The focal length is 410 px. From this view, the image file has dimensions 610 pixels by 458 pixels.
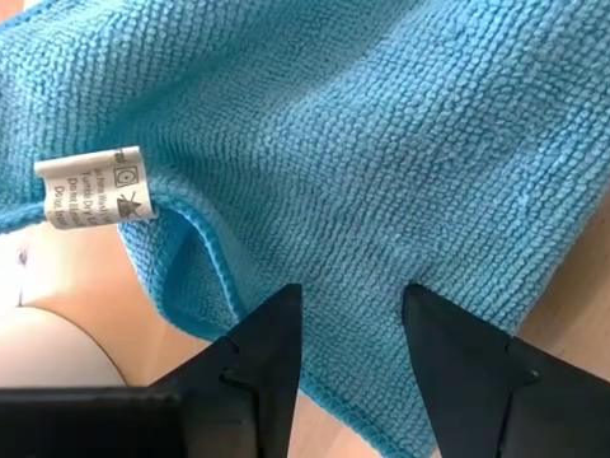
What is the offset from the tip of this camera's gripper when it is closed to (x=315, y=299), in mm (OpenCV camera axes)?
(-12, -1, 5)

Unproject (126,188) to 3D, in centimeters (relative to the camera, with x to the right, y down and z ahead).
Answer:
(-4.3, -1.0, 10.1)

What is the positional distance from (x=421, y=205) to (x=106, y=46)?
8.5 cm

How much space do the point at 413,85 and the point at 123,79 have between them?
2.78 inches

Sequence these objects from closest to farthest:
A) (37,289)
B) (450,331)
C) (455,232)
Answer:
(450,331), (455,232), (37,289)

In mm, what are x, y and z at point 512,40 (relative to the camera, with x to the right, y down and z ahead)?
(44, -40, 85)

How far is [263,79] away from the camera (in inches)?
4.26

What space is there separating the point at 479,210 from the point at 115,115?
9.4cm

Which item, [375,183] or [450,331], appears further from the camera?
[375,183]

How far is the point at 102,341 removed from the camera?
15.8 centimetres

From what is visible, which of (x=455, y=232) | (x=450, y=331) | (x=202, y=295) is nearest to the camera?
(x=450, y=331)

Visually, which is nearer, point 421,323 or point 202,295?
point 421,323

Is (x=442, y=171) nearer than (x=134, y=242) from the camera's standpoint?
Yes

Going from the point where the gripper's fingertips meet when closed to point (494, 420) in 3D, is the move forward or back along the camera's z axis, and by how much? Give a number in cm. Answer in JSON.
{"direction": "back", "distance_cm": 4.7}

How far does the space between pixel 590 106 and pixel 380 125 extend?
0.04 meters

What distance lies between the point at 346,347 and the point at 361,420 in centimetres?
2.1

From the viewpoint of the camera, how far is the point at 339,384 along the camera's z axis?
11.5 cm

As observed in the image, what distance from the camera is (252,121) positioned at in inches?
4.30

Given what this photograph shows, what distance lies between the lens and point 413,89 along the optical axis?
0.09 metres

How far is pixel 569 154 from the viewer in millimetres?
86

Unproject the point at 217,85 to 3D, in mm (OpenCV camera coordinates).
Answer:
(-23, -38, 110)

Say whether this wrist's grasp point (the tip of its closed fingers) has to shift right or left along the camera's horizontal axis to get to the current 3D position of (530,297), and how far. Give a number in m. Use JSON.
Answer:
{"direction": "right", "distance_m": 0.037}

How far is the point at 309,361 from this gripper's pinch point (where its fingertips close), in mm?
24

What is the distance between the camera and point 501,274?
95mm

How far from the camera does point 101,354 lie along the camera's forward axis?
158 mm

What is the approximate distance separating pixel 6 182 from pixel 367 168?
0.312 ft

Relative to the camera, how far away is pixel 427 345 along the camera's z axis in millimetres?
88
